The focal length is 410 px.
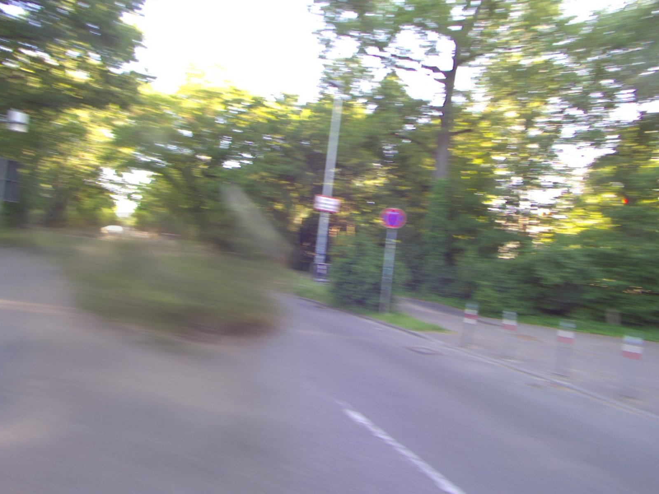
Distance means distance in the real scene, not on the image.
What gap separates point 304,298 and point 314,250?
65.5 feet

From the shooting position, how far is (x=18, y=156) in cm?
3484

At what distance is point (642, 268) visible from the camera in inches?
568

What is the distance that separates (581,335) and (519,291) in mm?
2674

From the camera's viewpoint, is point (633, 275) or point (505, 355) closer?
point (505, 355)

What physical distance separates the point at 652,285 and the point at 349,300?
36.5 ft

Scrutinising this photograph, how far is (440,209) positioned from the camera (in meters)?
20.1

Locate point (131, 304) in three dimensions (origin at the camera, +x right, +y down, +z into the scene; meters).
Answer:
(-4.44, 1.23, 9.13)

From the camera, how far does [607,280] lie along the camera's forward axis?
1522 cm

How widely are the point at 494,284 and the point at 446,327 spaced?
221 inches

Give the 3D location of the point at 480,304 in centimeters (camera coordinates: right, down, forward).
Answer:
(597, 222, 1600)

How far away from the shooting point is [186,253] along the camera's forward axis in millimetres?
44059

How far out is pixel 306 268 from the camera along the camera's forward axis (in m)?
35.6

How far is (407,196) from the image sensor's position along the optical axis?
29.9 metres

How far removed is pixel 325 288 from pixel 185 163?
75.3ft

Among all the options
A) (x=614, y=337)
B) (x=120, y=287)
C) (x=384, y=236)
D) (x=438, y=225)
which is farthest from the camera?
(x=384, y=236)

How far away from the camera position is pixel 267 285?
62.1 ft

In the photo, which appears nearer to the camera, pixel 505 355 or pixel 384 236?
pixel 505 355

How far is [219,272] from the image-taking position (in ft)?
43.5

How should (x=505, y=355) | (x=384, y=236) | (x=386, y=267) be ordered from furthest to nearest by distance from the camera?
(x=384, y=236)
(x=386, y=267)
(x=505, y=355)

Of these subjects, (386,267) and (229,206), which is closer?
(386,267)

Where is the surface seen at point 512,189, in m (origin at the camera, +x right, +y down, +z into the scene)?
(9.20, -2.76, 20.37)

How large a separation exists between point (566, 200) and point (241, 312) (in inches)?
582
